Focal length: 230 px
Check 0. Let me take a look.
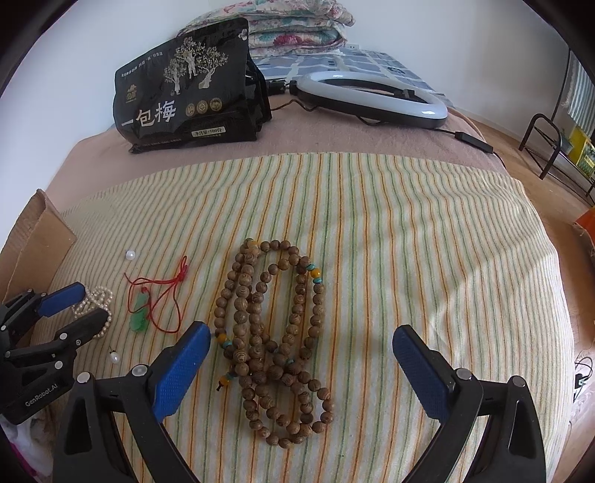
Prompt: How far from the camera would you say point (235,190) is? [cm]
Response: 18.2 centimeters.

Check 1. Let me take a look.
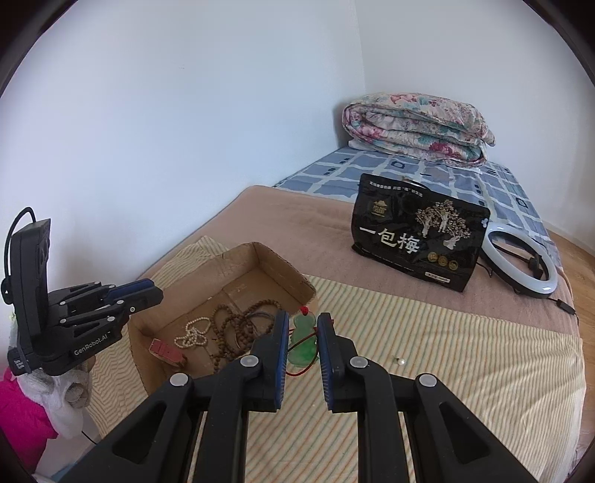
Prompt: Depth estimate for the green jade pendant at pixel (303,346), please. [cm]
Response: 11.7 centimeters.

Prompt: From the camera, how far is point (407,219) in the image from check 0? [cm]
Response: 15.6 centimeters.

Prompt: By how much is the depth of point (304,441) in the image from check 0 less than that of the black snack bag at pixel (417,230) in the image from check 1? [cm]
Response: 25.2 centimeters.

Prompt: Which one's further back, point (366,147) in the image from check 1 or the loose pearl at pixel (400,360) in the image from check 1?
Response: Point (366,147) in the image from check 1.

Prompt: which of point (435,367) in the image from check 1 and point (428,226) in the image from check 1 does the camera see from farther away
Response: Point (428,226) in the image from check 1.

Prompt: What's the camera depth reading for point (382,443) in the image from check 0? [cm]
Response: 8.7 centimeters.

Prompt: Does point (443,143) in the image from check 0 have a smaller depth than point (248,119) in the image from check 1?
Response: Yes.

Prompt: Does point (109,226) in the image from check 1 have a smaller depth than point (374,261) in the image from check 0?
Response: No.

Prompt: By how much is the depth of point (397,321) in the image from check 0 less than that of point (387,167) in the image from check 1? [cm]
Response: 69.6 centimeters.

